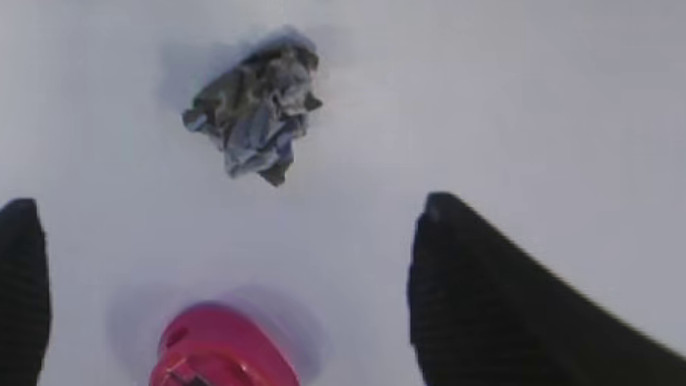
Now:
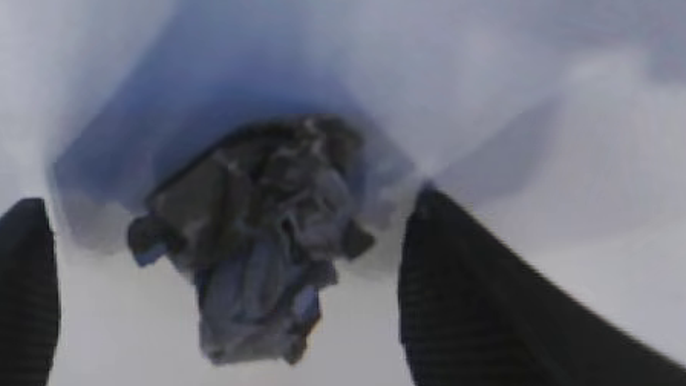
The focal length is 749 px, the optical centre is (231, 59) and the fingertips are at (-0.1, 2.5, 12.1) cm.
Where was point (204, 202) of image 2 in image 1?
[231, 81]
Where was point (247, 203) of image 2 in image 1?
[254, 86]
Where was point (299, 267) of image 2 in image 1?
[281, 122]
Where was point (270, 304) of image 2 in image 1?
[265, 141]
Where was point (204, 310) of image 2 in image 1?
[227, 147]
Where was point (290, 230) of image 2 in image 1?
[276, 100]
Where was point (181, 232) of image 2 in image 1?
[216, 99]
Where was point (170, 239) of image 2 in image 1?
[209, 112]
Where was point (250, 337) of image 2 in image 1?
[254, 156]
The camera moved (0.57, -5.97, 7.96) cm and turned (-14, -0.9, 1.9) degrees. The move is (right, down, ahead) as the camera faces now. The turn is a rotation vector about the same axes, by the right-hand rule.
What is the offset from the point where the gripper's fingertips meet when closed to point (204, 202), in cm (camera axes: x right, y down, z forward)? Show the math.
Same point in image 1: (231, 81)
Lens distortion: small
Corrected for the turn = (231, 81) rotated by (14, 0.9, -1.9) degrees = (241, -105)
Parallax in y = -105 - 202 = -307 px
Pixels from centre = -105 - 59 = -164 px
Depth = (focal length * move down - pixels from centre * move ahead) / parallax = (749 * (-5.97) - (-164) * 7.96) / (-307) = (-4471.53 - (-1305.44)) / (-307) = -3166.09 / (-307) = 10.3 cm
Right of the camera = (x - centre x) * depth / focal length = (204 - 231) * 10.3 / 749 = -0.4 cm
Down from the camera = (y - centre y) * depth / focal length = (202 - 59) * 10.3 / 749 = 2.0 cm
From the fingertips = (right, down, depth) - fingertips = (-0.4, 2.0, 10.3) - (-0.1, 2.5, 12.1) = (-0.3, -0.5, -1.8) cm
Between the fingers? maybe
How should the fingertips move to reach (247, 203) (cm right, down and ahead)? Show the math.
Same point in image 1: (254, 86)
Lens distortion: small
Corrected for the turn = (254, 86) rotated by (14, 0.9, -1.9) degrees = (264, -100)
Parallax in y = -100 - 203 = -303 px
Pixels from centre = -100 - 59 = -159 px
Depth = (focal length * move down - pixels from centre * move ahead) / parallax = (749 * (-5.97) - (-159) * 7.96) / (-303) = (-4471.53 - (-1265.64)) / (-303) = -3205.89 / (-303) = 10.6 cm
Right of the camera = (x - centre x) * depth / focal length = (247 - 231) * 10.6 / 749 = 0.2 cm
Down from the camera = (y - centre y) * depth / focal length = (203 - 59) * 10.6 / 749 = 2.0 cm
From the fingertips = (right, down, depth) - fingertips = (0.2, 2.0, 10.6) - (-0.1, 2.5, 12.1) = (0.3, -0.5, -1.5) cm
Between the fingers? maybe
